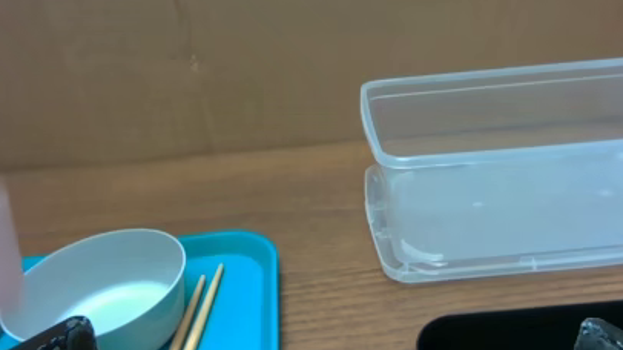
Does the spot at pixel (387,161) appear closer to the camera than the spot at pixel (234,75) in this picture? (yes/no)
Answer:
Yes
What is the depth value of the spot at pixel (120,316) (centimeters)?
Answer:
38.7 centimetres
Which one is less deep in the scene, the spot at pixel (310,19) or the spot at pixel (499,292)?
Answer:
The spot at pixel (499,292)
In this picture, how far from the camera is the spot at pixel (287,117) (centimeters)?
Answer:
63.5 centimetres
